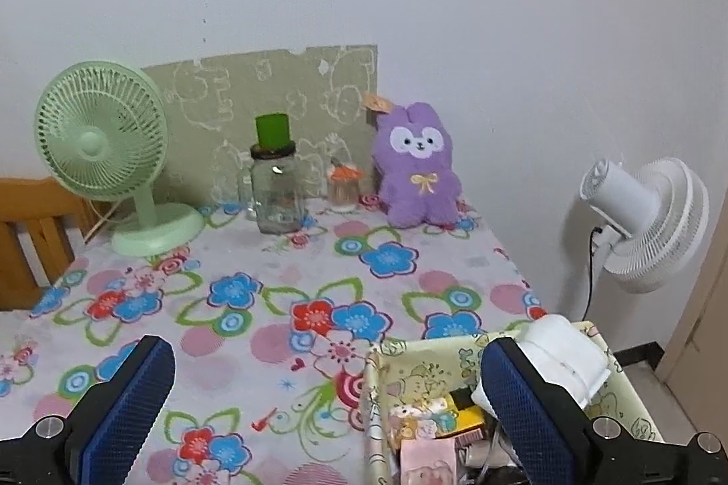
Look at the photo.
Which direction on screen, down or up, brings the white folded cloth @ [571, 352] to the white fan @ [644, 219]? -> Up.
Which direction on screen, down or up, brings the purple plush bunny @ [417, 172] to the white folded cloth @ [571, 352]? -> Down.
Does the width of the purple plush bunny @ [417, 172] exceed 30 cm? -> Nope.
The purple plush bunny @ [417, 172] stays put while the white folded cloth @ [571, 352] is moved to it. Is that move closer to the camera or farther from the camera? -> Farther.
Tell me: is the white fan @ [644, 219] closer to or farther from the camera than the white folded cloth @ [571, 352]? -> Farther.
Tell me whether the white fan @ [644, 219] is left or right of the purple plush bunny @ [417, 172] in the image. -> Right.
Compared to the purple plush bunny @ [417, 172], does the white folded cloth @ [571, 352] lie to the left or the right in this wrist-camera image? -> Right.
